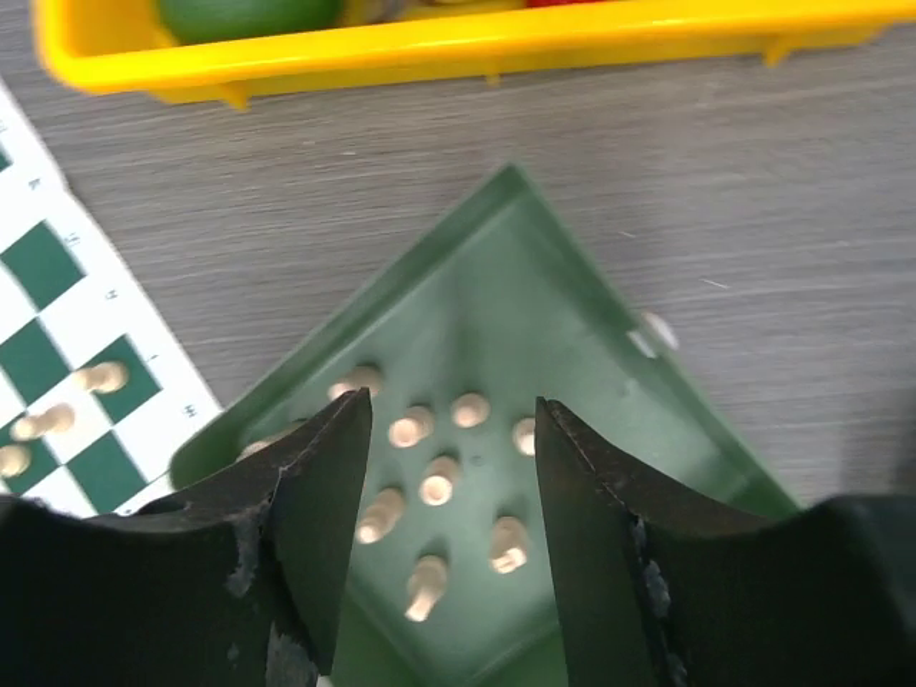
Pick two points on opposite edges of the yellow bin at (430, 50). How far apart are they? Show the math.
Actual size ≈ 32.3 cm
Opposite edges: (40, 53), (787, 53)
Size in the image = 787 − 40 = 747 px
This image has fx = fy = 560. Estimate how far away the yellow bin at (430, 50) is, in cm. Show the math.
Depth = focal length × actual size ÷ size in the image = 560 × 32.3 ÷ 747 = 24.2 cm
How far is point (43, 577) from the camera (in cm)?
3.8
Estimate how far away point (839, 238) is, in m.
0.259
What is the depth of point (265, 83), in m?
0.265
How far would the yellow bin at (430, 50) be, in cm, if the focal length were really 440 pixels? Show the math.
Depth = focal length × actual size ÷ size in the image = 440 × 32.3 ÷ 747 = 19.0 cm
